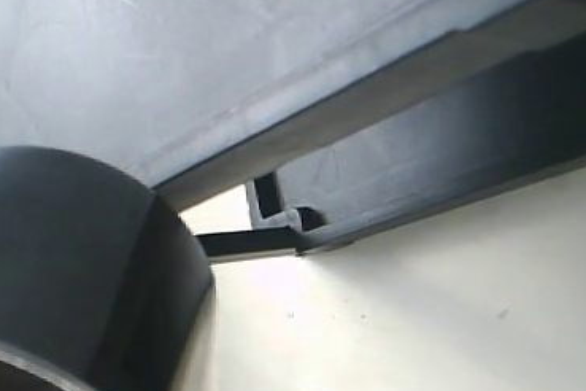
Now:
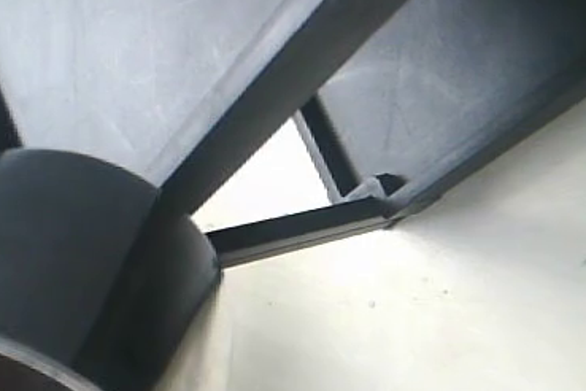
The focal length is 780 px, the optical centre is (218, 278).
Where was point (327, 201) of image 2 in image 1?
[250, 219]
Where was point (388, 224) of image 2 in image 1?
[296, 254]
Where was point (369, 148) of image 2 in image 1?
[297, 178]
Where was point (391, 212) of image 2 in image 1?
[305, 247]
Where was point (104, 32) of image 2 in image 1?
[46, 28]
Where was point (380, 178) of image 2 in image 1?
[300, 211]
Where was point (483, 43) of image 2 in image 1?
[421, 107]
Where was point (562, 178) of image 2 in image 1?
[468, 252]
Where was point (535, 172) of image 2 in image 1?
[445, 240]
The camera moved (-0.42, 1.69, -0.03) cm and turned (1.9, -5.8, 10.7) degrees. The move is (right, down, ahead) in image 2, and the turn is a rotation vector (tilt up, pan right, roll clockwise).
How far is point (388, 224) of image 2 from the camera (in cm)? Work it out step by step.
Match in image 1: (296, 254)
Lens distortion: small
Without the rotation = (296, 254) rotated by (-1.9, 5.8, -10.7) degrees = (373, 258)
Shift in y = 258 − 224 = 34 px
Pixels from centre = 258 − 278 = -20 px
Depth = (focal length × move down − pixels from centre × move ahead) / shift = (780 × 1.69 − (-20) × (-0.03)) / 34 = (1318.2 − 0.6) / 34 = 1317.6 / 34 = 38.8 cm
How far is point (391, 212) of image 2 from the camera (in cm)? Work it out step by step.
Match in image 1: (305, 247)
Lens distortion: small
Without the rotation = (305, 247) rotated by (-1.9, 5.8, -10.7) degrees = (381, 249)
Shift in y = 249 − 212 = 37 px
Pixels from centre = 249 − 278 = -29 px
Depth = (focal length × move down − pixels from centre × move ahead) / shift = (780 × 1.69 − (-29) × (-0.03)) / 37 = (1318.2 − 0.87) / 37 = 1317.33 / 37 = 35.6 cm
